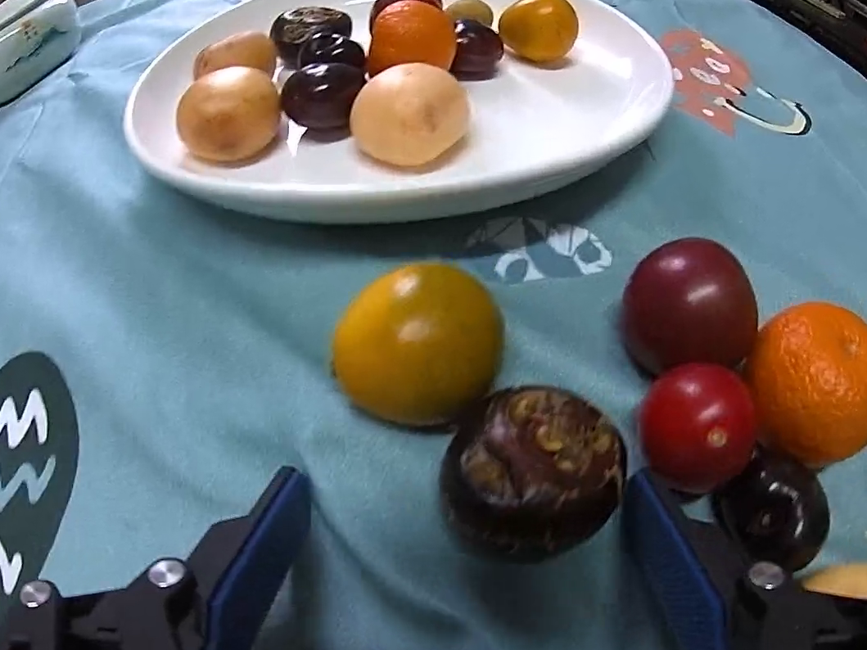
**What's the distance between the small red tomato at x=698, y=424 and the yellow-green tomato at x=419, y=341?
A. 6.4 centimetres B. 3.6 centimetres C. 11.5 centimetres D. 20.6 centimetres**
A.

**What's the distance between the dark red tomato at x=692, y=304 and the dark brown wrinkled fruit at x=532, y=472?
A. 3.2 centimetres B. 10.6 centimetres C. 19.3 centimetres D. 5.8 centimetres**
D.

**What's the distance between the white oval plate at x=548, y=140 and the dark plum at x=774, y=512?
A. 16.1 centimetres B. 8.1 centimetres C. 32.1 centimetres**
A.

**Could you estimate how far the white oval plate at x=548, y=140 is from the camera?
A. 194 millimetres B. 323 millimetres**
A.

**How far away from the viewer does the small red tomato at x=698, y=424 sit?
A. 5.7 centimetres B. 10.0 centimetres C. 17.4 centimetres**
B.

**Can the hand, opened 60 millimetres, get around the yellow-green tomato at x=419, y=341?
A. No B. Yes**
B.

